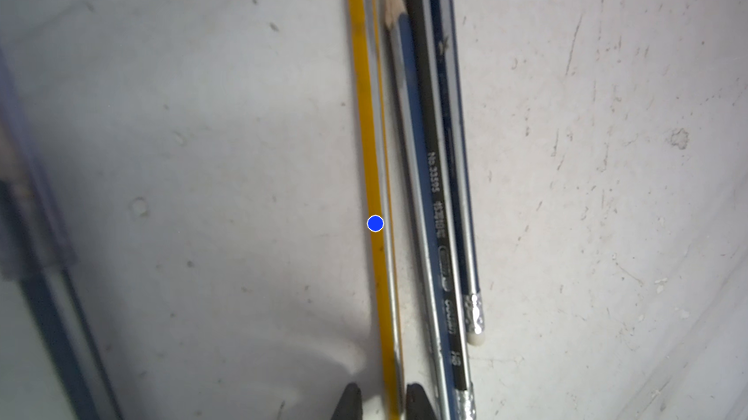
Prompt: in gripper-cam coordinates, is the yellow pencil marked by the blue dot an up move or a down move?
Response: up

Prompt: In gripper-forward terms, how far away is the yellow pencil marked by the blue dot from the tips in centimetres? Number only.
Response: 2.0

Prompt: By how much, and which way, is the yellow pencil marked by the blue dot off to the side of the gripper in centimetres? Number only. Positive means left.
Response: +0.4

